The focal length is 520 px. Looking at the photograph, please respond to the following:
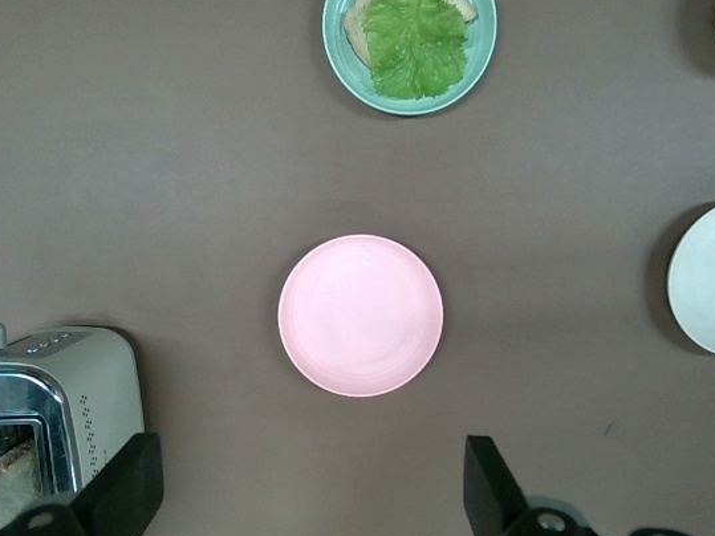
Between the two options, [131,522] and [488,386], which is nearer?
[131,522]

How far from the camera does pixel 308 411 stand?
2.175 ft

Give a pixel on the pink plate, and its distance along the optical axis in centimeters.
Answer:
(361, 317), 64.7 centimeters

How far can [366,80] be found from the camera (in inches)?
23.78

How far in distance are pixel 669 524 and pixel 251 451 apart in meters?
0.570

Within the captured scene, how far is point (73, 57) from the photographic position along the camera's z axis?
603 mm

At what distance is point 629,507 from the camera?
69.0 centimetres

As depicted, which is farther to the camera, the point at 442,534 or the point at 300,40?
the point at 442,534

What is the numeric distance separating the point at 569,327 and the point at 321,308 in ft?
1.040

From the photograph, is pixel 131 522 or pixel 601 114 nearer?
pixel 131 522

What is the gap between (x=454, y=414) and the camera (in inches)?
26.35

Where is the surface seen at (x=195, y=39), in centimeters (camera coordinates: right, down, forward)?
(-19.2, -27.2, 60.5)

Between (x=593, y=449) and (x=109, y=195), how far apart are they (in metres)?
0.700

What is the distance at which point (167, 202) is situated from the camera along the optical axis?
0.626 metres

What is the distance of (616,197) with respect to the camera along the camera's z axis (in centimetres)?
64.2

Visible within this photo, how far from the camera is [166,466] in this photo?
66.5 centimetres

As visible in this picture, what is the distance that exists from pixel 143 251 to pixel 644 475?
71.4 centimetres

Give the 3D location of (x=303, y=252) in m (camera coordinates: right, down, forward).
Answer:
(-0.068, -0.019, 0.639)
